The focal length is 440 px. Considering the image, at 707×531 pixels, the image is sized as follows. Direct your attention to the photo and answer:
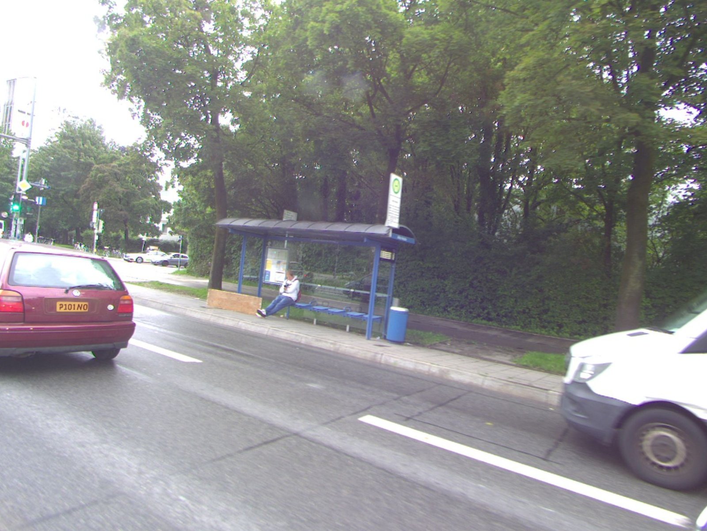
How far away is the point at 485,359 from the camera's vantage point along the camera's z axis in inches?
387

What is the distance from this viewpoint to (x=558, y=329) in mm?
14759

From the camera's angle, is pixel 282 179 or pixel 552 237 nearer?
pixel 552 237

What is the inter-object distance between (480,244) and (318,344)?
38.7 feet

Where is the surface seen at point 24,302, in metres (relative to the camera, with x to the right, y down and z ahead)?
(-3.32, 0.36, 4.59)

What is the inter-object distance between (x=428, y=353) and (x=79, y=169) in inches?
2320

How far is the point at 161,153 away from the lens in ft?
56.1

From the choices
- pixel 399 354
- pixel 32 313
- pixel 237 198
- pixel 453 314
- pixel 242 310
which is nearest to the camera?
pixel 32 313

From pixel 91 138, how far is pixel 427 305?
56929mm

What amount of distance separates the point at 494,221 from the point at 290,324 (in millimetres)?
10969

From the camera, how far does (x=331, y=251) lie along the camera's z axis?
20685mm

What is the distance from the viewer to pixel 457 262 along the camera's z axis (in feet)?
55.6

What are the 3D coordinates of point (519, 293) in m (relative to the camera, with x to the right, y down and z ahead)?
(6.08, 0.99, 15.62)

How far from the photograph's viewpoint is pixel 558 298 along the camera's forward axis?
1482 centimetres

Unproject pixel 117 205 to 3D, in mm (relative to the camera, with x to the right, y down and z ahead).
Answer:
(-27710, -6751, 53230)

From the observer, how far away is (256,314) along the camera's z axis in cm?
1235

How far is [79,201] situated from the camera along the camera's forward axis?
178 ft

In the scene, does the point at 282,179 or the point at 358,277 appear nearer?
the point at 358,277

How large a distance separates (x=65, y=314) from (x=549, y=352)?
1043cm

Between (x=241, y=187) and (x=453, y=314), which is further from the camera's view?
(x=241, y=187)

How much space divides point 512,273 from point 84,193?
176 feet

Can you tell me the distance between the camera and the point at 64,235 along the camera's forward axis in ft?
261

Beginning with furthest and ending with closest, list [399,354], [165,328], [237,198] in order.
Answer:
[237,198], [165,328], [399,354]
